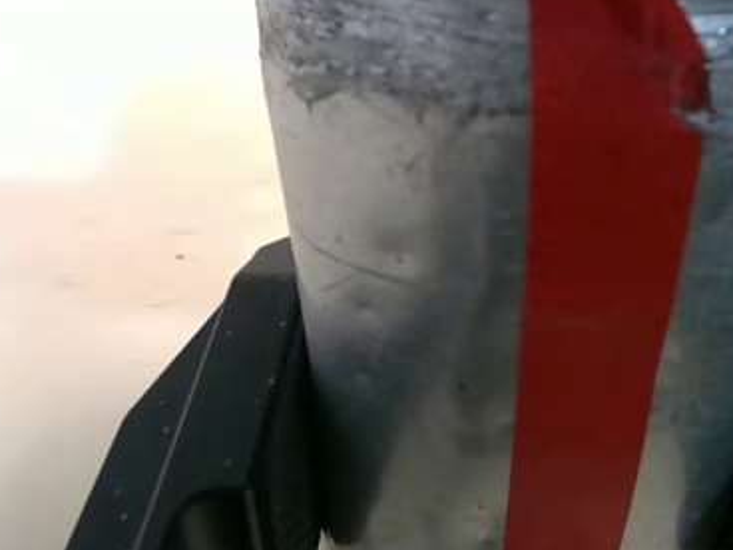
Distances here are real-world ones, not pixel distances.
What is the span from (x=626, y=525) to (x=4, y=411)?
171 millimetres

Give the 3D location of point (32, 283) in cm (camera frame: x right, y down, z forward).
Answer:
(-9.6, 0.2, 23.9)

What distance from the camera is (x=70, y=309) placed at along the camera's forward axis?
0.752 ft

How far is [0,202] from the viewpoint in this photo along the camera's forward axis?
27.6 centimetres

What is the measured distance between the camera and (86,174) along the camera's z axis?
0.289 meters

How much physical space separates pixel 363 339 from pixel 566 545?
25 mm

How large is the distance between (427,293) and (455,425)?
11 mm

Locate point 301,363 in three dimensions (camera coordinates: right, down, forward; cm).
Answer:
(-0.6, 0.8, 7.1)

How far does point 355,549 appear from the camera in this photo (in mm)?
77

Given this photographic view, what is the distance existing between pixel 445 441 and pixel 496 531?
0.40 inches

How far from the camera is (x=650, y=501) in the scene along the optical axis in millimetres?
64

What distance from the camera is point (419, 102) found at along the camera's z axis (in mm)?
52

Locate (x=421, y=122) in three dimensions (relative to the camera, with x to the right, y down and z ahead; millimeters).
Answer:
(4, -10, 53)

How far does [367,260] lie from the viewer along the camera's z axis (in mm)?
58

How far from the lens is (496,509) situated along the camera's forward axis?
0.064 meters

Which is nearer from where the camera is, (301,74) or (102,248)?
(301,74)

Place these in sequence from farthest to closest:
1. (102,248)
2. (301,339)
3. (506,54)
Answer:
(102,248)
(301,339)
(506,54)

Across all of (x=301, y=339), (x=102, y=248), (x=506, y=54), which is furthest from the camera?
(x=102, y=248)

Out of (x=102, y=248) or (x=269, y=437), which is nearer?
(x=269, y=437)

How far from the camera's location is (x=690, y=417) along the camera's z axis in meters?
0.059
